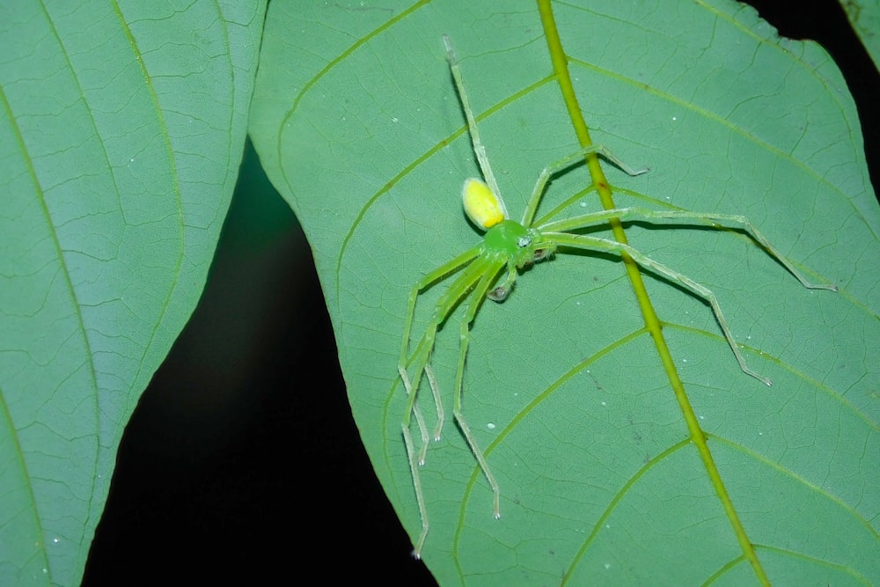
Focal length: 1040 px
Input: Any idea how wide the green spider @ (x=517, y=257) is, in m? Return JSON.
Output: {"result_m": 0.042}
